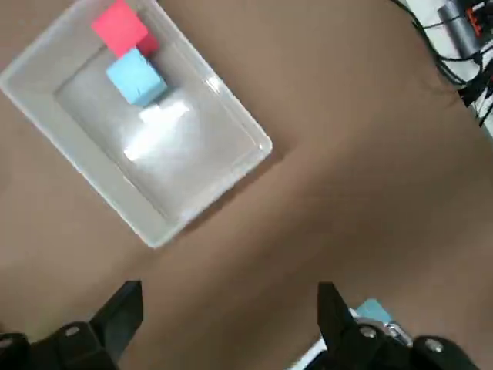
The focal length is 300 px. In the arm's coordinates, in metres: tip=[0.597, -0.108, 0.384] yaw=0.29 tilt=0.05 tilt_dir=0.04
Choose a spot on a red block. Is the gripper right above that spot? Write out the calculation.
Red block: at (119, 27)
Where the gripper would land: (237, 187)
Error right in the image ≈ -0.171 m
Error up in the image ≈ 0.247 m
Image right, in the arm's axes = (cos(yaw), sin(yaw)) = (cos(0.29), sin(0.29)) = (0.958, 0.286)
Image up, in the arm's axes = (-sin(yaw), cos(yaw)) = (-0.286, 0.958)
Move = error right * image right + error up * image up = -0.171 * (0.958, 0.286) + 0.247 * (-0.286, 0.958) = (-0.234, 0.188) m
New position = tip + move = (0.597, -0.108) + (-0.234, 0.188) = (0.363, 0.080) m
Length of the move = sqrt((-0.234)^2 + 0.188^2) = 0.300 m
Lined up (within 0.02 m)? 0.300 >= 0.02, so no
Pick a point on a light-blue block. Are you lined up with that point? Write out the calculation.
Light-blue block: at (135, 79)
Where the gripper would land: (237, 187)
Error right in the image ≈ -0.151 m
Error up in the image ≈ 0.175 m
Image right, in the arm's axes = (cos(yaw), sin(yaw)) = (cos(0.29), sin(0.29)) = (0.958, 0.286)
Image up, in the arm's axes = (-sin(yaw), cos(yaw)) = (-0.286, 0.958)
Move = error right * image right + error up * image up = -0.151 * (0.958, 0.286) + 0.175 * (-0.286, 0.958) = (-0.195, 0.124) m
New position = tip + move = (0.597, -0.108) + (-0.195, 0.124) = (0.402, 0.016) m
Length of the move = sqrt((-0.195)^2 + 0.124^2) = 0.231 m
Lined up (within 0.02 m)? 0.231 >= 0.02, so no
